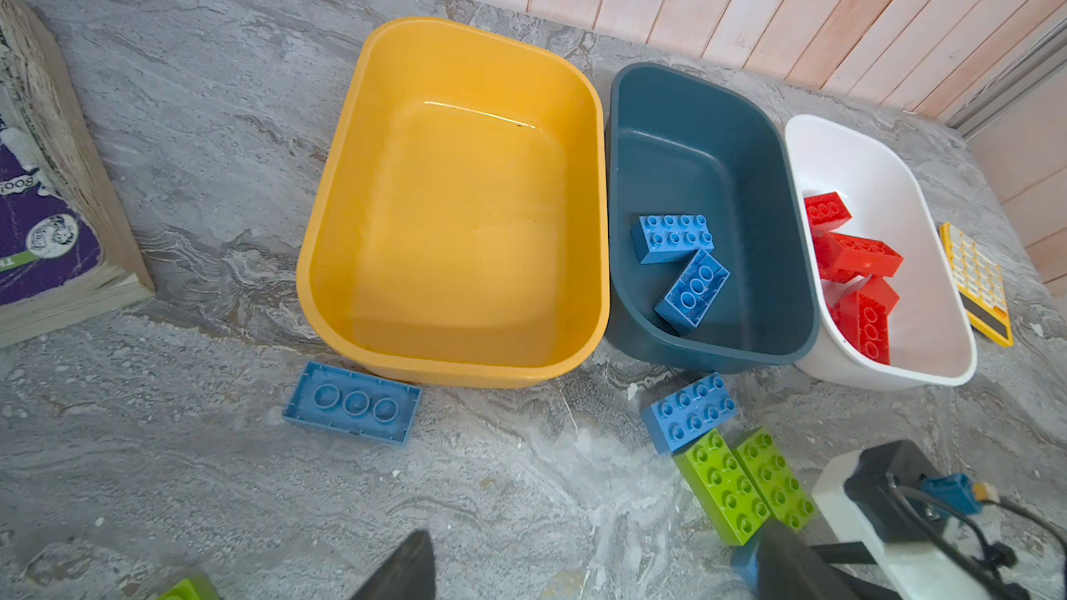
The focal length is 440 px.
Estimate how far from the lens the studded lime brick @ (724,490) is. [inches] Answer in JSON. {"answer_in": 11}
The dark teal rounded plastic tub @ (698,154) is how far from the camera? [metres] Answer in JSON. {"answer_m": 0.44}
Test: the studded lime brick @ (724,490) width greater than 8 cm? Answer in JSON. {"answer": false}
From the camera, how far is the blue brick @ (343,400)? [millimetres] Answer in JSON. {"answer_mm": 245}
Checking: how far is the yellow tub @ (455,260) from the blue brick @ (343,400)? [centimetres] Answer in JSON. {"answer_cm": 11}
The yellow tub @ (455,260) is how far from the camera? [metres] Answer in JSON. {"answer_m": 0.31}
